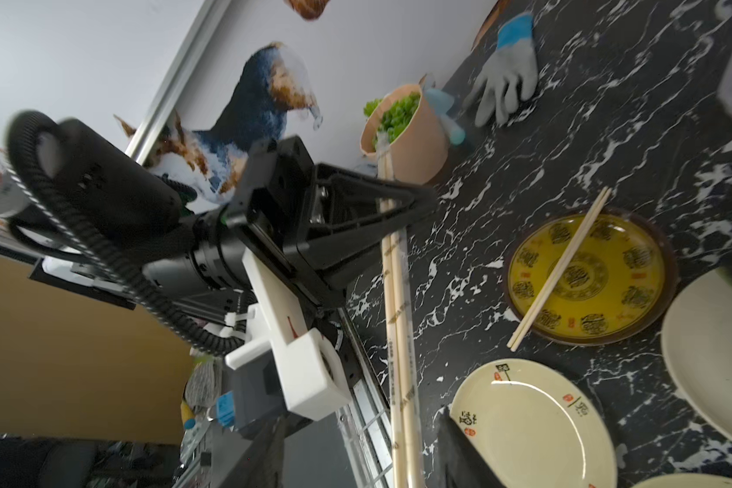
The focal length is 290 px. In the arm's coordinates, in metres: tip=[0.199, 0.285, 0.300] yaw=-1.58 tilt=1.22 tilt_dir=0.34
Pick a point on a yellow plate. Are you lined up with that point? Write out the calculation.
Yellow plate: pixel (612, 290)
Spot straight below the gripper: (579, 472)
Offset right in the picture ≈ 0.083 m
Offset up in the picture ≈ 0.143 m
Picture right, in the arm's axes = (cos(yaw), sin(yaw)) = (cos(-1.58), sin(-1.58)) = (-0.009, -1.000)
Picture up, in the arm's axes = (-sin(yaw), cos(yaw)) = (1.000, -0.009)
Move = offset right * picture right + offset up * picture up = 0.083 * (-0.009, -1.000) + 0.143 * (1.000, -0.009) = (0.142, -0.084) m
Target = tip + move = (0.199, 0.285) + (0.142, -0.084) = (0.341, 0.201) m
Length of the move = sqrt(0.142^2 + (-0.084)^2) = 0.165 m
Lined up (within 0.02 m)? 0.165 >= 0.02, so no
